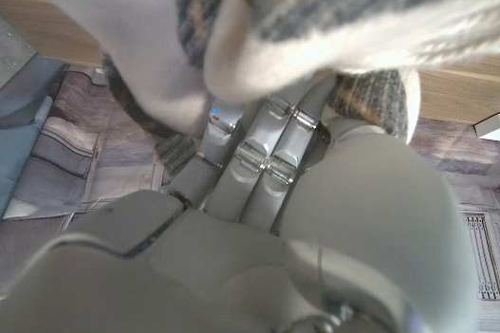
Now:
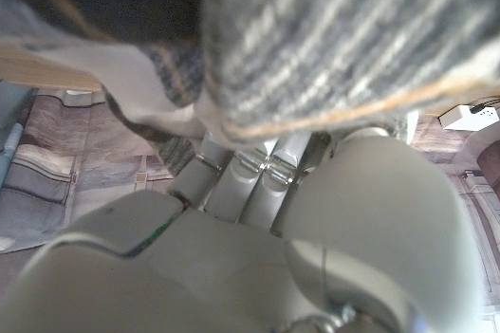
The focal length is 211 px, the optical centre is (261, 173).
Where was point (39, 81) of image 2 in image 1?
[71, 57]
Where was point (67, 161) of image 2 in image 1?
[91, 138]
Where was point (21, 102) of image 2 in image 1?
[53, 77]
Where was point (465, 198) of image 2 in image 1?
[499, 214]
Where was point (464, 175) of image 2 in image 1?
[499, 189]
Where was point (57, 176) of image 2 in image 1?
[80, 151]
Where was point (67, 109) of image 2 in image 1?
[95, 87]
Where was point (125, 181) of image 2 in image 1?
[145, 162]
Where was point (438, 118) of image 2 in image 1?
[474, 125]
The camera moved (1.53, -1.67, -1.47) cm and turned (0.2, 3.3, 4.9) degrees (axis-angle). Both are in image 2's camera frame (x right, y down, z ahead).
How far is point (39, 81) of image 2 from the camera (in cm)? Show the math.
In image 1: (71, 57)
Lens distortion: small, but non-square pixels can throw off triangulation
Estimated depth ≈ 54.2 cm
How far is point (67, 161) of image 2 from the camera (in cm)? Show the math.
In image 1: (91, 138)
Lens distortion: small
Corrected for the turn = (91, 138) rotated by (-0.2, -3.3, -4.9) degrees = (68, 153)
Disparity in y = 153 − 161 = -8 px, too small to triangulate
Estimated depth ≈ 56.0 cm
